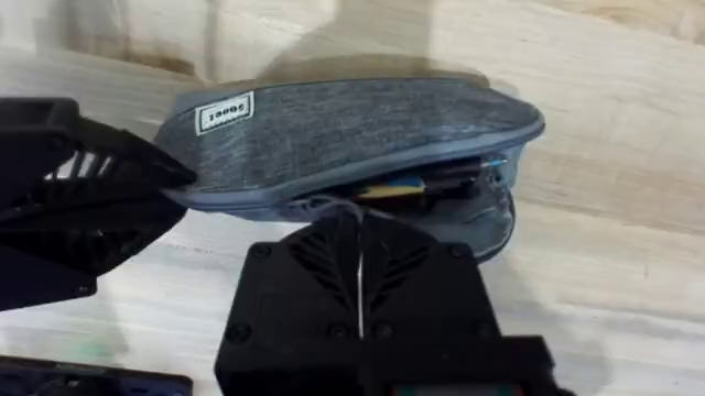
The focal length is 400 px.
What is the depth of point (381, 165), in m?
0.215
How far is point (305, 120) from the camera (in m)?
0.219
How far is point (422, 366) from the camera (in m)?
0.095
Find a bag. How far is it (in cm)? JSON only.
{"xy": [282, 144], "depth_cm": 21.2}
